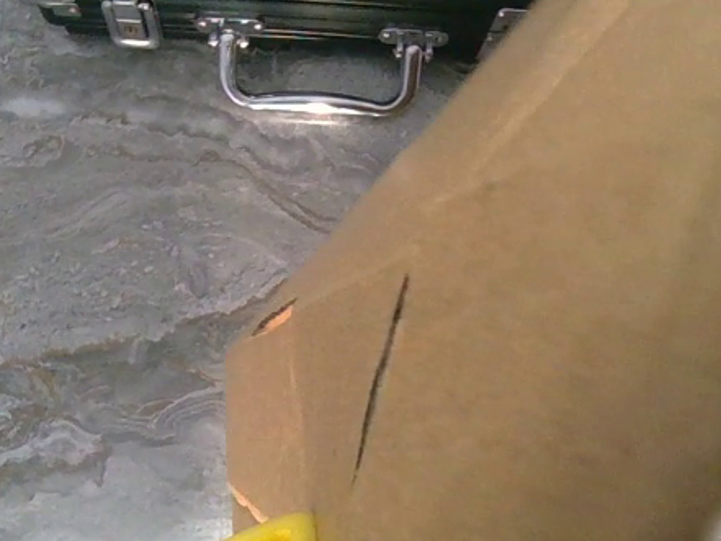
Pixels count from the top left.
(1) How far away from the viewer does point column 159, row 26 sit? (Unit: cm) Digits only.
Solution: 32.7
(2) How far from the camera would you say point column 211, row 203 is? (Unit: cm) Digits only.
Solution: 32.9
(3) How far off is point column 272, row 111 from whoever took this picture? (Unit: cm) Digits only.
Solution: 34.9
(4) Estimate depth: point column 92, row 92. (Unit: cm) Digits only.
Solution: 34.0
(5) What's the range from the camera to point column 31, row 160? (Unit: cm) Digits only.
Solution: 32.4
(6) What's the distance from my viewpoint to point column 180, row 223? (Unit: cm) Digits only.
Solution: 32.4
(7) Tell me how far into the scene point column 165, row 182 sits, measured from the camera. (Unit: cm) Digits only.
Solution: 32.9
